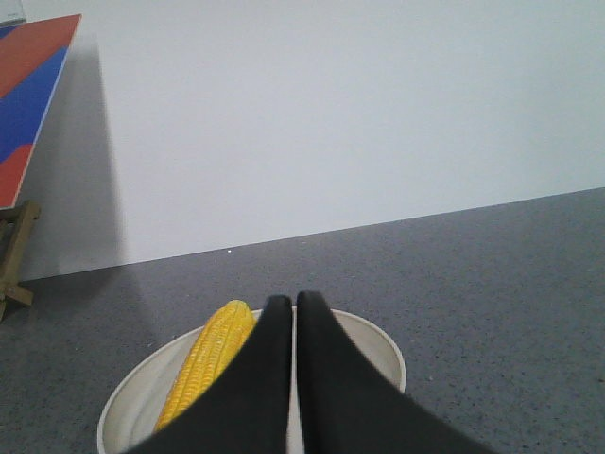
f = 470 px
3D dist the white plate near x=384, y=345 to the point at x=146, y=222 (inches) ... 18
proximity winner the white plate near x=384, y=345 vs the point at x=420, y=57 ... white plate near x=384, y=345
the point at x=242, y=71 to the point at x=203, y=230 dist (inches) ... 9
the point at x=520, y=103 range from camera (inches) ... 25
real distance the point at x=478, y=221 to the point at x=134, y=50 (inches) ... 20
the point at x=203, y=230 z distance from camera (inches) ... 27
